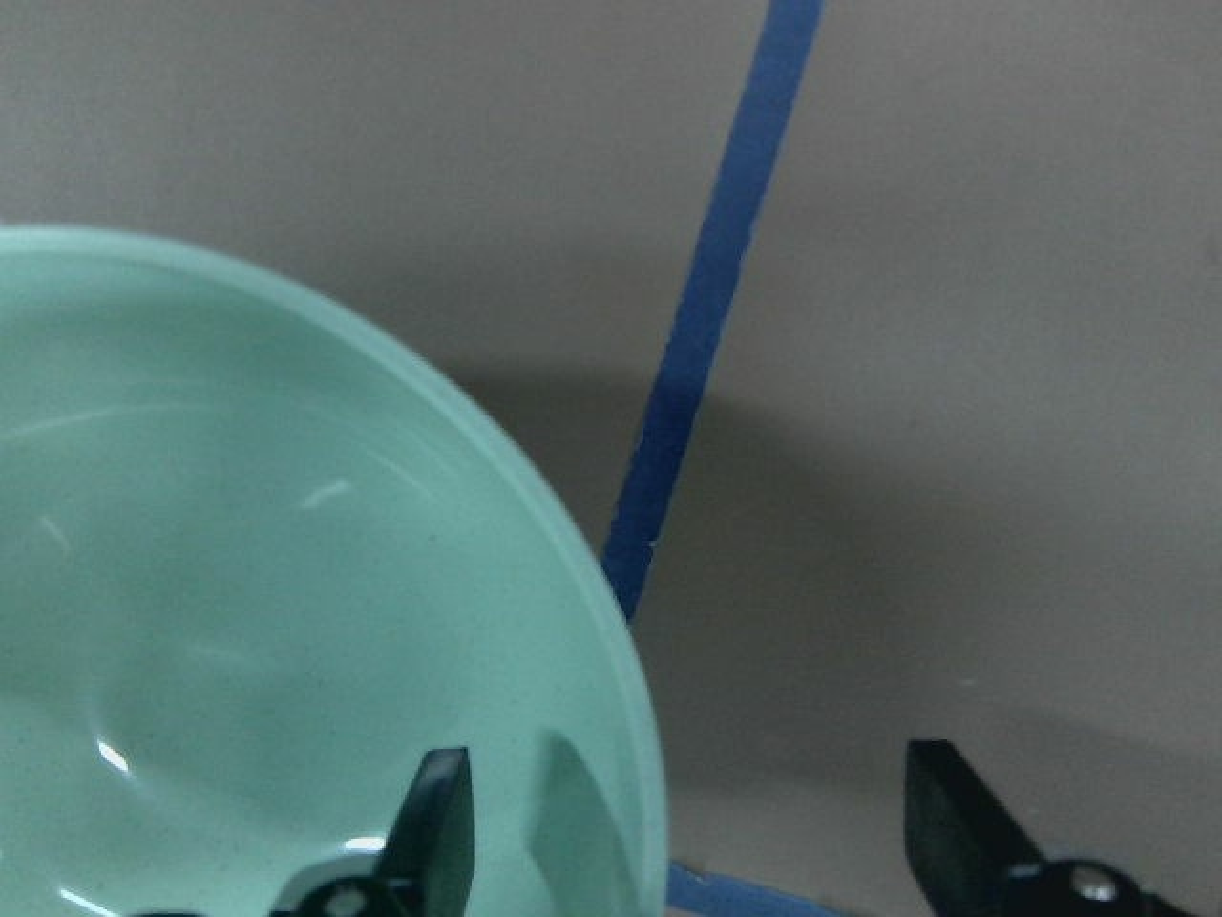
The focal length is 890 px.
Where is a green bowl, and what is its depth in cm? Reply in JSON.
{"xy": [291, 574], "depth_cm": 16.3}
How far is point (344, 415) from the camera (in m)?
0.16
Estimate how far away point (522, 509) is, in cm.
16.7
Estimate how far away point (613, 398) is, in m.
0.17
